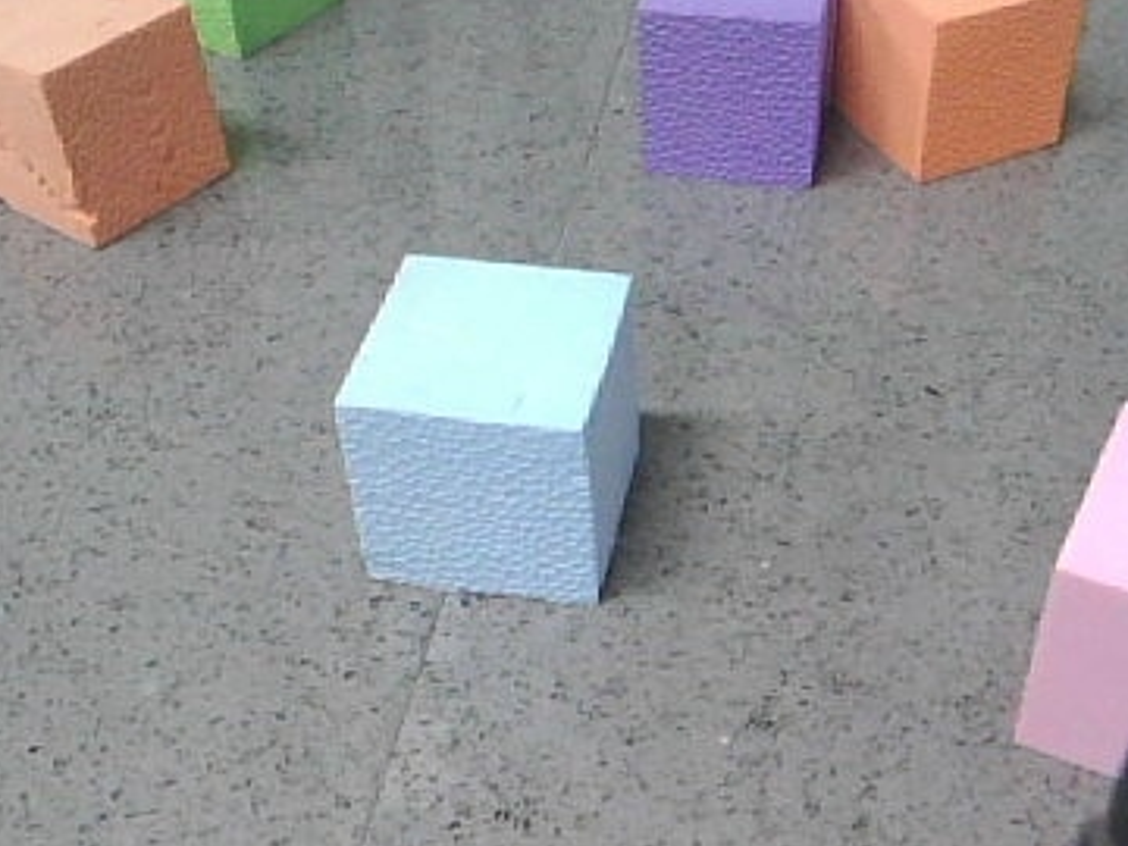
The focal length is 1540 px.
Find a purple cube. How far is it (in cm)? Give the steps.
Pixel: (737, 7)
Opposite edges: (639, 49), (830, 65)
Size in the image = sqrt((830 - 639)^2 + (65 - 49)^2) = 192 px
Actual size ≈ 6.2 cm
Distance from the camera = focal length * actual size / size in the image = 1540 * 6.2 / 192 = 49.7 cm
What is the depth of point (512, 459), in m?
0.36
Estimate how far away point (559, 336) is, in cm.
37.5
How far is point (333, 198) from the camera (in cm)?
52.4
